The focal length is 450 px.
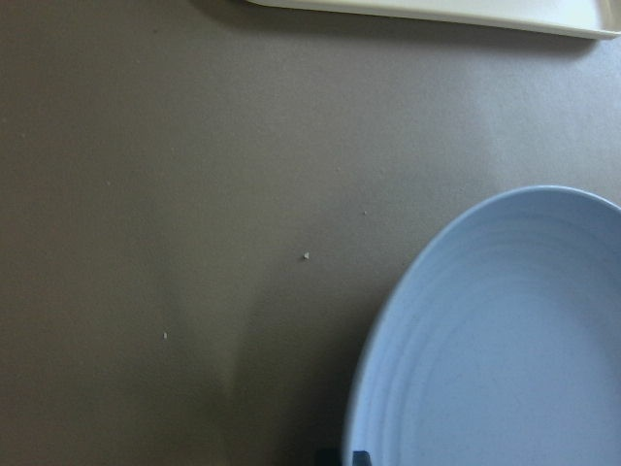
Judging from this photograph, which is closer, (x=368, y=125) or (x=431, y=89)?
(x=368, y=125)

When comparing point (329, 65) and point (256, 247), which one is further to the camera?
point (329, 65)

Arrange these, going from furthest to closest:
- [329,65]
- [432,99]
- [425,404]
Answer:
[432,99]
[329,65]
[425,404]

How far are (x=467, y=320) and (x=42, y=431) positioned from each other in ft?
0.57

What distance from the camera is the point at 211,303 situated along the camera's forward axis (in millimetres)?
173

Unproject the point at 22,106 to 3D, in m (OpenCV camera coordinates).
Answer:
(-0.103, -0.046, 0.161)

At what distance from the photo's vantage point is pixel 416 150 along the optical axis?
228mm

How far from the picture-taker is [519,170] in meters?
0.25

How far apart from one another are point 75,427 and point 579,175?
29.0cm

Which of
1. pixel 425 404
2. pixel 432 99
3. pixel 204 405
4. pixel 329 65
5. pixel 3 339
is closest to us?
pixel 3 339

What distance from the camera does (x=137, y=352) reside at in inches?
6.27

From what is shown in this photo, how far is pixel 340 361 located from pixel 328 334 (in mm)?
12

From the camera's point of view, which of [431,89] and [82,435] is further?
[431,89]

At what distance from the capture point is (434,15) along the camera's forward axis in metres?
0.24

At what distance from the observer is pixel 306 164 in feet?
0.66

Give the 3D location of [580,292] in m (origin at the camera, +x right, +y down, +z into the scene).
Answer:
(0.143, 0.030, 0.239)

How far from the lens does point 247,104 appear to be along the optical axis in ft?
0.64

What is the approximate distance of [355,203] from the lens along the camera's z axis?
208 mm

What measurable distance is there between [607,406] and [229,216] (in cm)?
22.3

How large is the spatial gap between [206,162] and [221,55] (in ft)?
0.16

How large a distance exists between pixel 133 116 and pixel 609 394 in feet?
0.90

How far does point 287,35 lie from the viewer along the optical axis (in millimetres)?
211

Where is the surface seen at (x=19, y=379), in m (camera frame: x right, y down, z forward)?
(-0.094, 0.046, 0.144)
